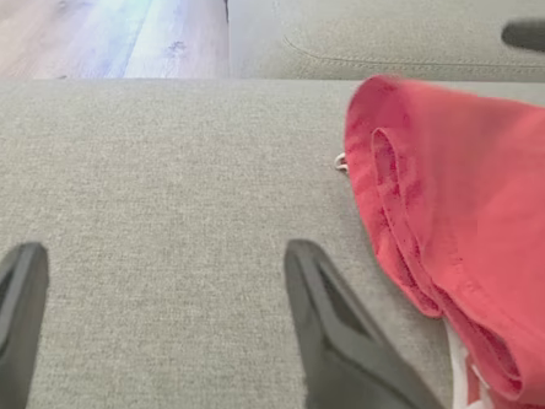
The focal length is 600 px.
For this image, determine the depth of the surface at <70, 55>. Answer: 1501 millimeters
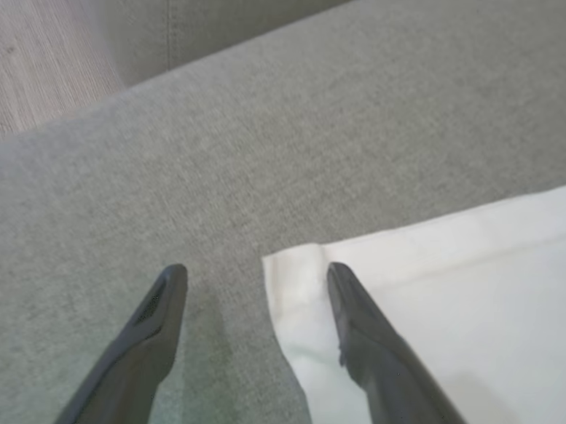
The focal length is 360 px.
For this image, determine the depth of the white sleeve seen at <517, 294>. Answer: 115 millimeters
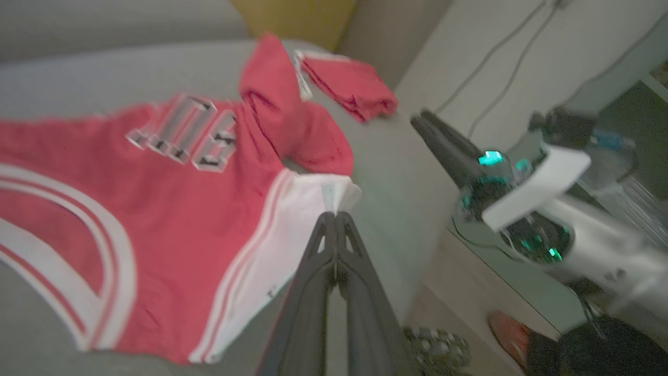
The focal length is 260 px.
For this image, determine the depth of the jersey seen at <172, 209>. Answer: 204 millimeters
